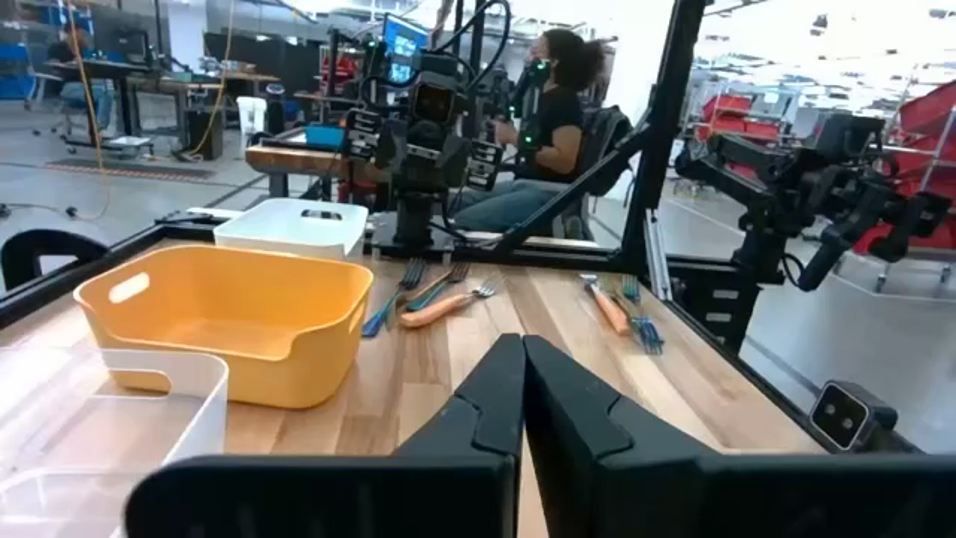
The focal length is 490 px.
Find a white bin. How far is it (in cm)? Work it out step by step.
Pixel: (309, 229)
Edge pixels: (230, 220), (364, 234)
Span in pixels = √((364 − 230)² + (234 − 220)²) = 135 px
Real span ≈ 15.4 cm
Distance from the camera = focal length × real span ÷ span in pixels = 490 × 15.4 ÷ 135 = 55.9 cm
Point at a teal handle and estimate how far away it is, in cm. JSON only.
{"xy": [420, 304], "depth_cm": 59.5}
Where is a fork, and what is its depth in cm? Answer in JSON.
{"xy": [416, 263], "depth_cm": 72.4}
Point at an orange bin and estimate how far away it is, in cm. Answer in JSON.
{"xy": [263, 308], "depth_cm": 48.5}
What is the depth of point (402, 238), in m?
0.756
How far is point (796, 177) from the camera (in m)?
0.769
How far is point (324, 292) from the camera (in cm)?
47.8
